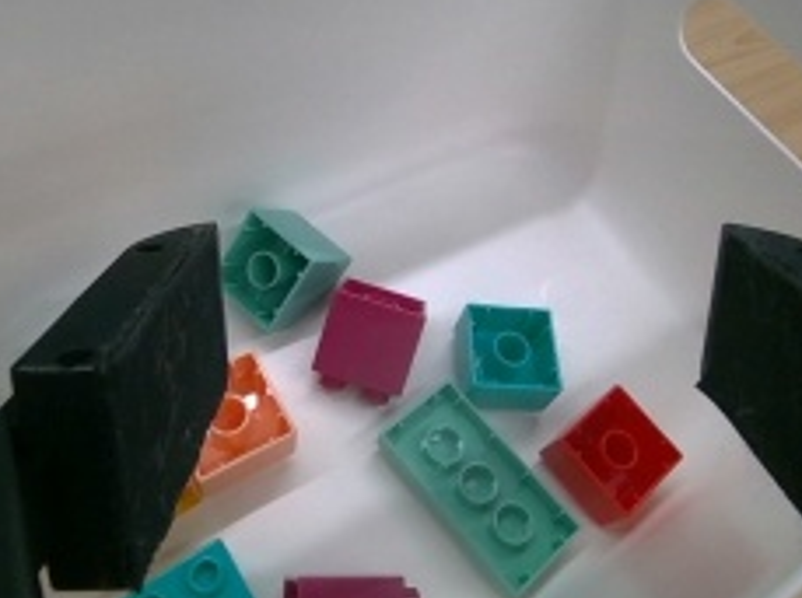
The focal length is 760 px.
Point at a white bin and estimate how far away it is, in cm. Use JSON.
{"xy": [351, 36], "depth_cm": 24.5}
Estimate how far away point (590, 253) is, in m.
0.32
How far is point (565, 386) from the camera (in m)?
0.28
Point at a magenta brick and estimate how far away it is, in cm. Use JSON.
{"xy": [372, 319], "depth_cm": 25.2}
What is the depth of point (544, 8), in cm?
28.1
